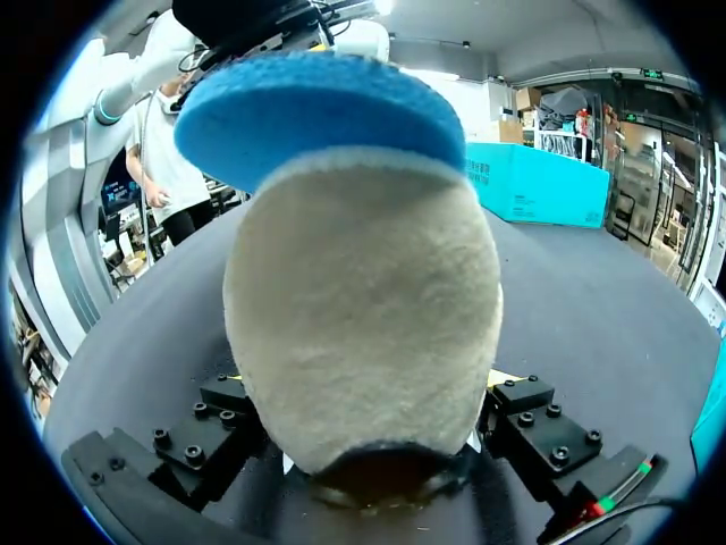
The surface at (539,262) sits 24.0 cm from the camera.
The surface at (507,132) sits 200.4 cm from the camera.
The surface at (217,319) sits 17.7 cm from the camera.
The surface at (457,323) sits 5.1 cm from the camera.
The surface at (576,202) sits 34.0 cm from the camera.
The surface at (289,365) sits 4.8 cm from the camera.
